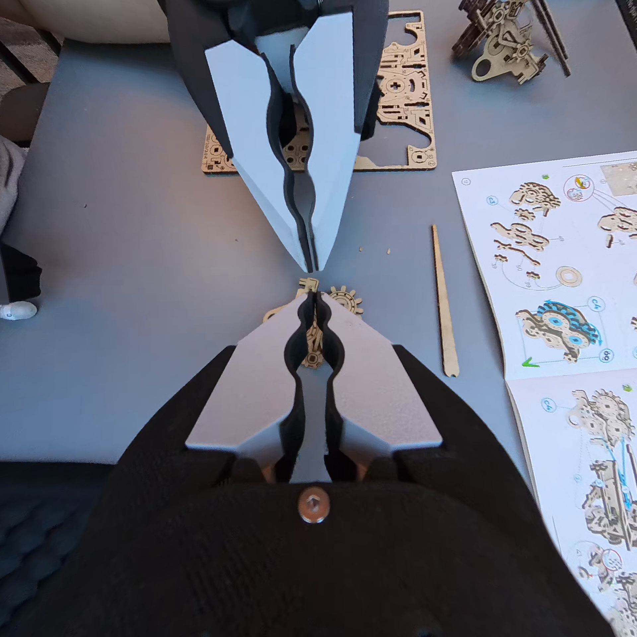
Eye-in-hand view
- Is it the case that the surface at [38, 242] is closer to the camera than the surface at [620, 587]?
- No
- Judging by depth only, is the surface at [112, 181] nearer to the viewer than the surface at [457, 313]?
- No
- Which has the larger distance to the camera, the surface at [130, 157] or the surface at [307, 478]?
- The surface at [130, 157]
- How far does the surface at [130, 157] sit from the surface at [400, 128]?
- 0.219 meters
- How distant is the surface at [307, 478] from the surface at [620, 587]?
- 0.168 meters
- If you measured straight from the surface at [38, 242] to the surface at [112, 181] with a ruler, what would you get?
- 0.071 meters
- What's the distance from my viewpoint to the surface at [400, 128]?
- 0.212 meters
